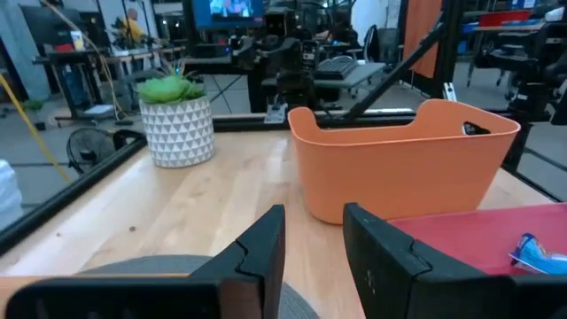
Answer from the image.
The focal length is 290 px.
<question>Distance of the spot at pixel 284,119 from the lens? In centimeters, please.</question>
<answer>roughly 75.3 cm</answer>
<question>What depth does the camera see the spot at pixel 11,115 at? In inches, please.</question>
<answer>roughly 168.4 in</answer>
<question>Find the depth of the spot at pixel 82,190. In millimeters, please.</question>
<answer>roughly 476 mm</answer>
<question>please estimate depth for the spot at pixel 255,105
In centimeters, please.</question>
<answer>roughly 115.4 cm</answer>
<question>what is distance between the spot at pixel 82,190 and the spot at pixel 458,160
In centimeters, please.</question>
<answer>roughly 55.8 cm</answer>
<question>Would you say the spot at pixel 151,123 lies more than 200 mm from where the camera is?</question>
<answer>yes</answer>
